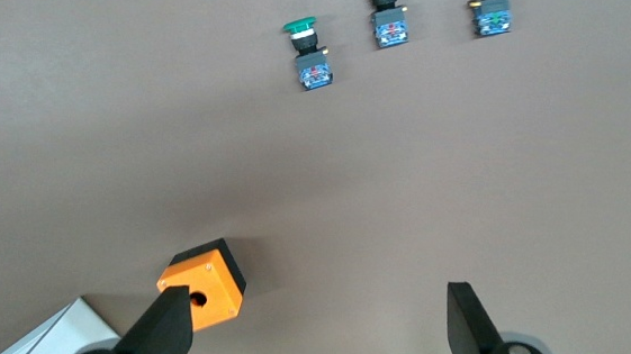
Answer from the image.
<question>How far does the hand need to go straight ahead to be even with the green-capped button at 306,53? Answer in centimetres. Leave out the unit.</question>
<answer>34.1</answer>
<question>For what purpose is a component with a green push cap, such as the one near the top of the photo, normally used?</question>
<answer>Switching an electrical circuit</answer>
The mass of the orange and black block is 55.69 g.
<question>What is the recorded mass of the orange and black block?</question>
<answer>55.69 g</answer>
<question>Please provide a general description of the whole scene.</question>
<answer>A plain grey-brown surface holds an orange and black block-shaped object near the lower left and three small blue and black components along the top edge. Two dark gripper fingers extend into view from the bottom, and part of a white angular object is visible in the lower left corner.</answer>
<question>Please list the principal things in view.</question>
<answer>Orange and black block, three blue and black components, white angular object, two gripper fingers</answer>
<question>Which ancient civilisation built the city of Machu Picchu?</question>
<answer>The Inca civilisation</answer>
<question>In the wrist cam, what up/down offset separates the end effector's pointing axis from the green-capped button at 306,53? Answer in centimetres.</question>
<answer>11.1 up</answer>
